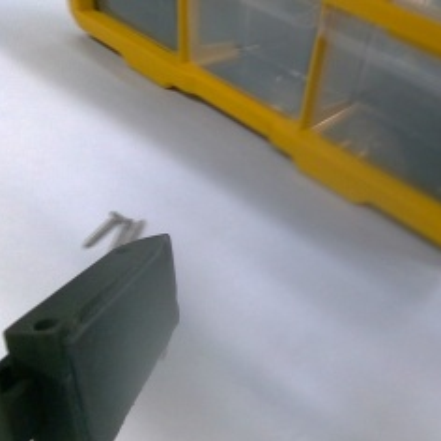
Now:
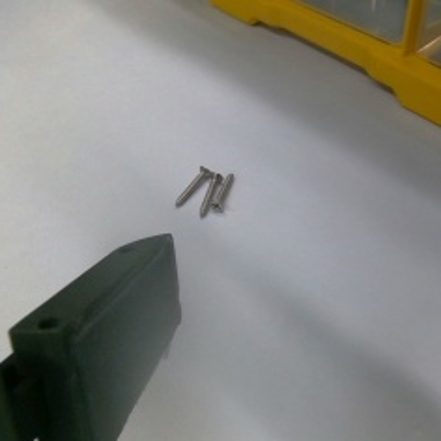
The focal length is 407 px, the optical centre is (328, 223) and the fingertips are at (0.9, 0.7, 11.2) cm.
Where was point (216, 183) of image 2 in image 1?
[125, 227]
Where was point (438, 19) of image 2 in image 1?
[330, 103]
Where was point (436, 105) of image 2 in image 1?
[326, 172]
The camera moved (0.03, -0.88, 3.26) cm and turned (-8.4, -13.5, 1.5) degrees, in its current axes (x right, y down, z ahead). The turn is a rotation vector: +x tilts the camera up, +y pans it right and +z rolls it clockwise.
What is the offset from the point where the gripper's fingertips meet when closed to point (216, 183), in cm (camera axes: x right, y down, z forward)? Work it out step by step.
Match in image 1: (125, 227)
Lens distortion: small
Without the rotation = (125, 227) rotated by (8.4, 13.5, -1.5) degrees = (232, 173)
Shift in x = 232 - 216 = 16 px
Pixels from centre = 232 - 328 = -96 px
Depth = (focal length * move right - pixels from centre * move ahead) / shift = (407 * 0.03 - (-96) * 3.26) / 16 = (12.21 - (-312.96)) / 16 = 325.17 / 16 = 20.3 cm
Right of the camera = (x - centre x) * depth / focal length = (216 - 328) * 20.3 / 407 = -5.6 cm
Down from the camera = (y - centre y) * depth / focal length = (183 - 223) * 20.3 / 407 = -2.0 cm
From the fingertips = (right, down, depth) - fingertips = (-5.6, -2.0, 20.3) - (0.9, 0.7, 11.2) = (-6.5, -2.7, 9.1) cm
Is that point where the fingertips would close? no
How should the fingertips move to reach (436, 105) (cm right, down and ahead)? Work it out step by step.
Match in image 1: (326, 172)
Lens distortion: small
Without the rotation = (326, 172) rotated by (8.4, 13.5, -1.5) degrees = (423, 106)
Shift in x = 423 - 436 = -13 px
Pixels from centre = 423 - 328 = 95 px
Depth = (focal length * move right - pixels from centre * move ahead) / shift = (407 * 0.03 - 95 * 3.26) / (-13) = (12.21 - 309.7) / (-13) = -297.49 / (-13) = 22.9 cm
Right of the camera = (x - centre x) * depth / focal length = (436 - 328) * 22.9 / 407 = 6.1 cm
Down from the camera = (y - centre y) * depth / focal length = (105 - 223) * 22.9 / 407 = -6.6 cm
From the fingertips = (right, down, depth) - fingertips = (6.1, -6.6, 22.9) - (0.9, 0.7, 11.2) = (5.2, -7.3, 11.7) cm
Is that point where the fingertips would close? no
